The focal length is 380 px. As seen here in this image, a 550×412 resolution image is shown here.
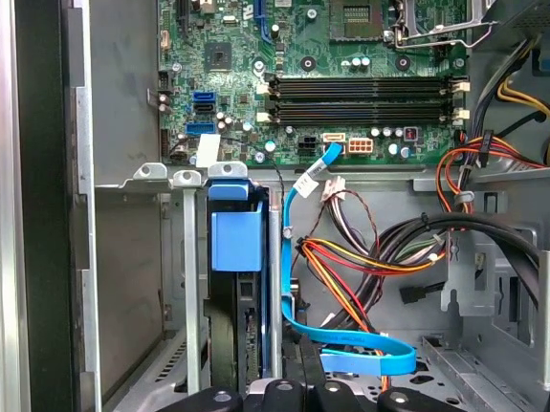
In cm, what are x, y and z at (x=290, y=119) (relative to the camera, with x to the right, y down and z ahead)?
(1.2, -6.8, 29.7)

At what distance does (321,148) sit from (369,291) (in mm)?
116

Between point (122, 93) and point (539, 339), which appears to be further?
point (122, 93)

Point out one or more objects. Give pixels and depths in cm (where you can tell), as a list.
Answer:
- flat blue cable (353, 337)
- disk (235, 237): 16.5 cm

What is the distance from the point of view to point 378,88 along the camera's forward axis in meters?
0.29

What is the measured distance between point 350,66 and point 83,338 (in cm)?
26.0

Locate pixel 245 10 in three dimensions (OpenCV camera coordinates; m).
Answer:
(-0.024, -0.155, 0.302)

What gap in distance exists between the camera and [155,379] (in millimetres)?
217

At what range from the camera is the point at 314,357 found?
140 millimetres

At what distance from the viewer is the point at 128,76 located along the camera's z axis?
257 mm

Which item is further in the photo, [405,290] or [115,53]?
[405,290]

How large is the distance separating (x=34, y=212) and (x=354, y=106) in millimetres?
229

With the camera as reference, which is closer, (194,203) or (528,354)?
(194,203)

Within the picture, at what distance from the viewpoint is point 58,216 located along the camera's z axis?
151mm

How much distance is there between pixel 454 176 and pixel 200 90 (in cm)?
21.3

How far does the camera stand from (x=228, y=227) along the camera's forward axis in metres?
0.17

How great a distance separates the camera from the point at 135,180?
6.54 inches

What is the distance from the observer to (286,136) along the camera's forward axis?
11.87 inches
